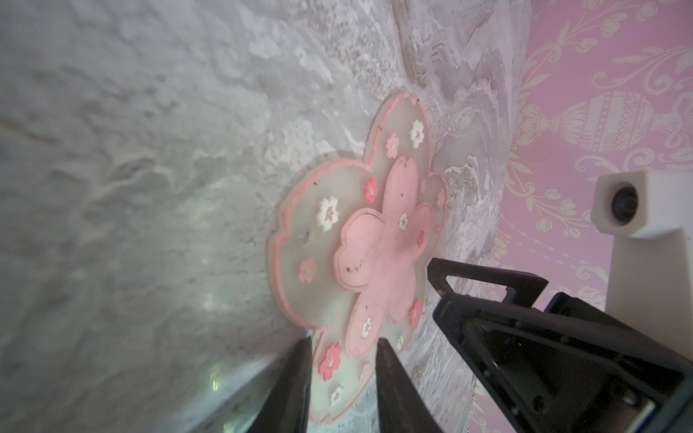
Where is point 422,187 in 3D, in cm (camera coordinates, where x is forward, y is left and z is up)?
(15.4, -4.9, 1.5)

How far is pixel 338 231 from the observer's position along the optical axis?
99 mm

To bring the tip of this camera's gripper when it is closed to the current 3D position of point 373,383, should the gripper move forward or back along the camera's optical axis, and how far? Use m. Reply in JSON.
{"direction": "forward", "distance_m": 0.055}

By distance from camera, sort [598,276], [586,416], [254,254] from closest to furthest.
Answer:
[254,254], [586,416], [598,276]

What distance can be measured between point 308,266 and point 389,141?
6.8cm

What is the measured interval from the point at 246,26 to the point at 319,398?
132mm

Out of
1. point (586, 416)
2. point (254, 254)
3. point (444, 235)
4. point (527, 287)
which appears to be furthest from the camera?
point (444, 235)

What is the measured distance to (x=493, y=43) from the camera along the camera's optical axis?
225 millimetres

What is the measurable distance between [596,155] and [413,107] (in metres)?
0.439

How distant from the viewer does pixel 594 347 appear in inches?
3.76

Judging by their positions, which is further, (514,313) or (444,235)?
(444,235)

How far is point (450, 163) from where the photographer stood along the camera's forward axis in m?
0.191

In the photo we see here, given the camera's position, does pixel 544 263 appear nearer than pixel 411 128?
No

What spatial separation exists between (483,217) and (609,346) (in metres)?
0.248

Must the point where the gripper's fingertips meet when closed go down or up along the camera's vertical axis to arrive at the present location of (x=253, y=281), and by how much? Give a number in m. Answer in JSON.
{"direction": "up", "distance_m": 0.031}

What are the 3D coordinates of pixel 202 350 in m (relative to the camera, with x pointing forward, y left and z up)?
(0.065, 0.038, -0.035)

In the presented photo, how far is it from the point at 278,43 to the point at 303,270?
67mm

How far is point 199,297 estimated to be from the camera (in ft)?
0.205

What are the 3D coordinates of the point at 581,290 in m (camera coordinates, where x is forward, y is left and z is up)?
(0.430, -0.422, -0.129)

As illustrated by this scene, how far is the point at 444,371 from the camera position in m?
0.303

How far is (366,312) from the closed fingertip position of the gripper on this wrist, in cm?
3.4

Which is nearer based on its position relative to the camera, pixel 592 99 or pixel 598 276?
pixel 592 99

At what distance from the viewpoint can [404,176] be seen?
133mm

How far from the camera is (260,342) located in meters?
0.079

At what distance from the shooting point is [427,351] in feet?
0.762

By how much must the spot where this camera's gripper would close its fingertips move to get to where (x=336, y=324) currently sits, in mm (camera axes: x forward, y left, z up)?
(14, 3, 4)

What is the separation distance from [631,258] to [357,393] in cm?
16.4
